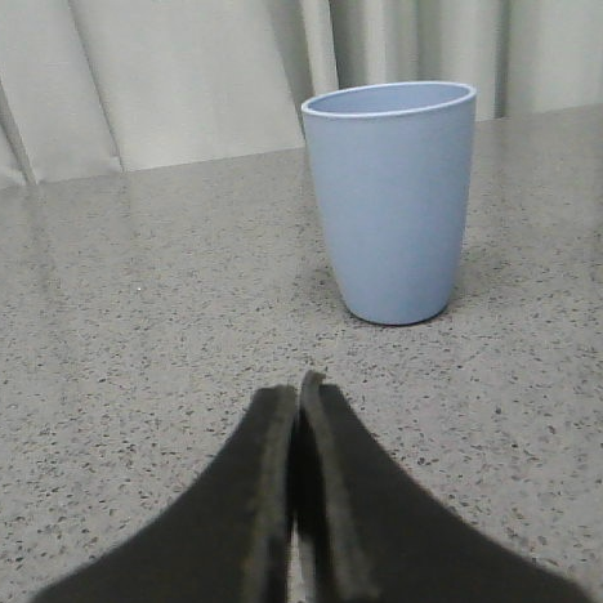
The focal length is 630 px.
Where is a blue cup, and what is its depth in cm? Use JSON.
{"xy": [394, 199], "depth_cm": 27.2}
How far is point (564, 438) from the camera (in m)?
0.226
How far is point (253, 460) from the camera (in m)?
0.089
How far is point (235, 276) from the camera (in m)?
0.388
